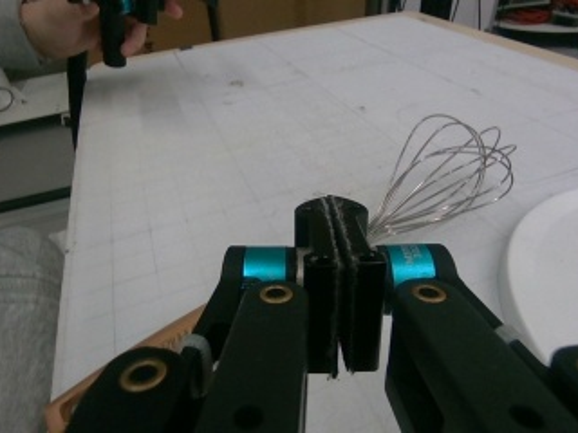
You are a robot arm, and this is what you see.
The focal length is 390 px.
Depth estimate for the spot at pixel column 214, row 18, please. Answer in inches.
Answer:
68.8 in
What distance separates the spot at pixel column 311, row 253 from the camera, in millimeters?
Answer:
77 mm
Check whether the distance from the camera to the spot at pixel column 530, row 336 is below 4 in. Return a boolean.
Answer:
False
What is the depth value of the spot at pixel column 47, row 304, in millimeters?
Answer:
261 mm
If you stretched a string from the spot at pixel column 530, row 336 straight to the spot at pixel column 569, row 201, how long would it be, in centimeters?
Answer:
10.8 cm
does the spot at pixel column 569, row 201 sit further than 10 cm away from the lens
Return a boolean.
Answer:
True
